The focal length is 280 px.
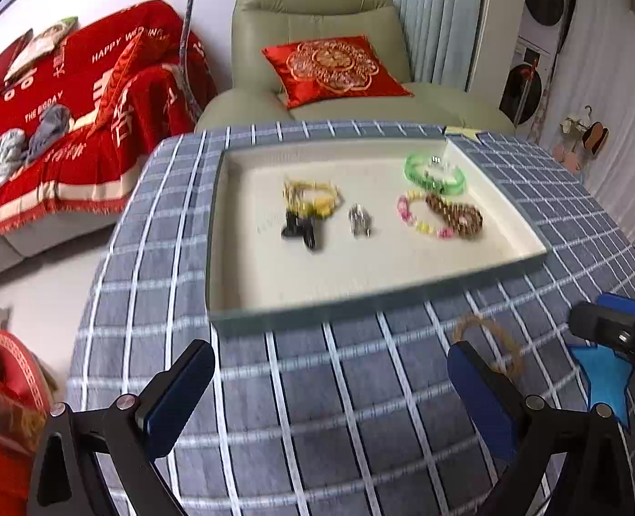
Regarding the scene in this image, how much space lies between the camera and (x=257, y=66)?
0.885 m

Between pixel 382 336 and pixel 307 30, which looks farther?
pixel 307 30

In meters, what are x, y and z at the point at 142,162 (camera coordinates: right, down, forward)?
(-0.536, -0.292, 0.704)

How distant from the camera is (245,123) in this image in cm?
56.6

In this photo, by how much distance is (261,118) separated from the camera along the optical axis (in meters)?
0.595

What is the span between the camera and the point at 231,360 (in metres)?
0.172

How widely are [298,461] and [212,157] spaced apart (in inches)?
13.95

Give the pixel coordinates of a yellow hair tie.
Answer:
(312, 196)

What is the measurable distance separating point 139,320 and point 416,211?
10.67 inches

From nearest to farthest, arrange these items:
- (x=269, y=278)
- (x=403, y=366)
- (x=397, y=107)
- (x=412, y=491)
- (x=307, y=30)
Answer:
(x=412, y=491) < (x=403, y=366) < (x=269, y=278) < (x=397, y=107) < (x=307, y=30)

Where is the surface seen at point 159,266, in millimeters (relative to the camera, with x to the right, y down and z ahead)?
(-141, 7, 222)

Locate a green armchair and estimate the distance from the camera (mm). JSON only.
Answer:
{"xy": [316, 24], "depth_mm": 867}

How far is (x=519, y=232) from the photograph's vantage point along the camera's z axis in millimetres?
235

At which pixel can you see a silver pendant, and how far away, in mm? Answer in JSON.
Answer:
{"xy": [360, 221], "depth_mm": 246}

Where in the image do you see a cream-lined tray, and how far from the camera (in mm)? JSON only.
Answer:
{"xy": [328, 308], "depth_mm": 170}

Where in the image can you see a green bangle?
[435, 176]

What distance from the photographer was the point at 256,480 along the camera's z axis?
4.81 inches

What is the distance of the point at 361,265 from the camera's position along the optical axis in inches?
8.69

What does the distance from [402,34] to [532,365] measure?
142.6 centimetres

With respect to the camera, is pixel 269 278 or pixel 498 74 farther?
pixel 498 74

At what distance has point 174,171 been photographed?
0.319 metres

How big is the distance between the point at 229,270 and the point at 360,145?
0.700 feet

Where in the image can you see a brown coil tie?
(458, 217)
